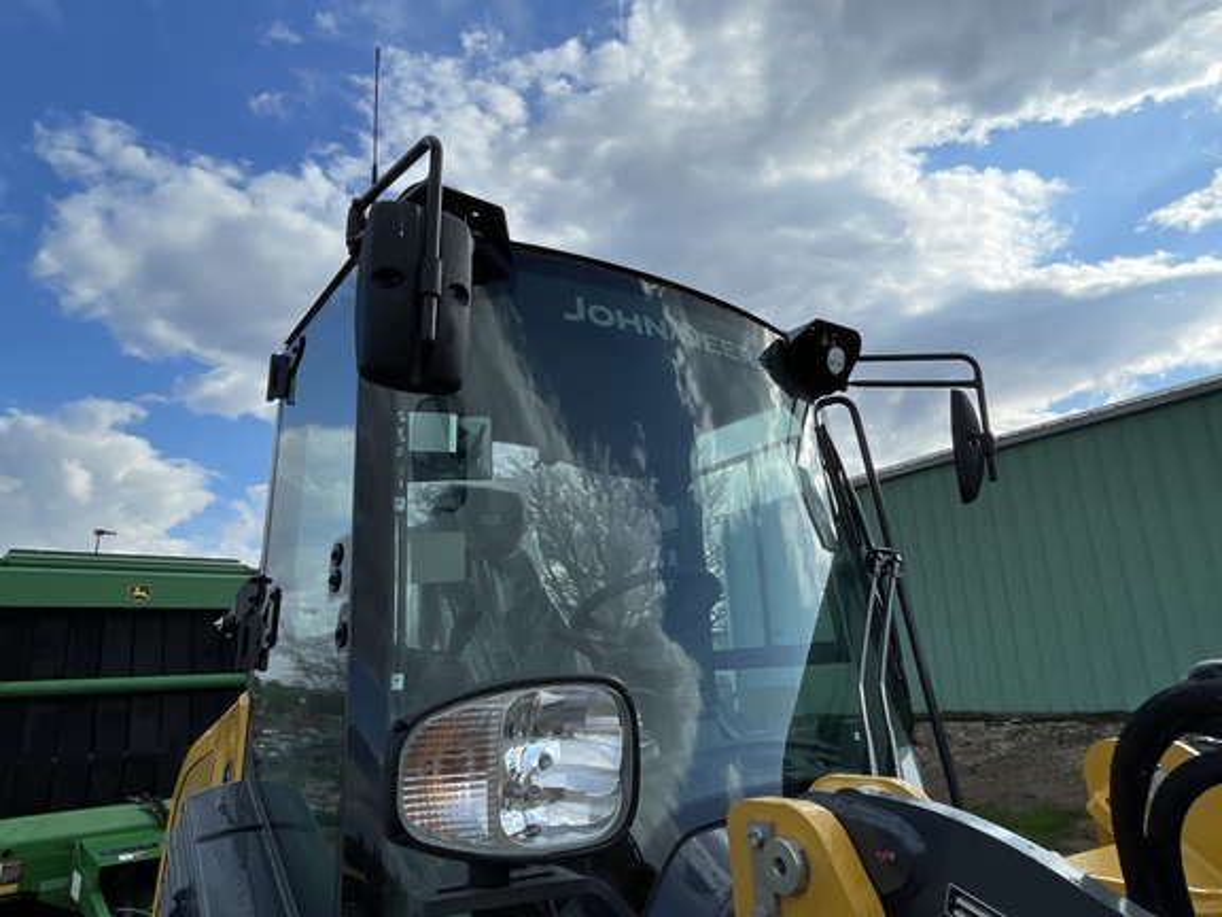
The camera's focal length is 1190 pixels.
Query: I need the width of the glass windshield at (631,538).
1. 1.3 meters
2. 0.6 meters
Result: 1. 1.3 meters
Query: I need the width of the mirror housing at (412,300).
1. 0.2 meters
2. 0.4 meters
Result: 1. 0.2 meters
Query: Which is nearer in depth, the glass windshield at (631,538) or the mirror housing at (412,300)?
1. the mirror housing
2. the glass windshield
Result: 1. the mirror housing
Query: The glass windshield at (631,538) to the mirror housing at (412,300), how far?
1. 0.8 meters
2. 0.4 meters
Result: 1. 0.8 meters
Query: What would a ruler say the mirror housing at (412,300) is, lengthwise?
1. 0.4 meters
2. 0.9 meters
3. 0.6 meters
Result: 1. 0.4 meters
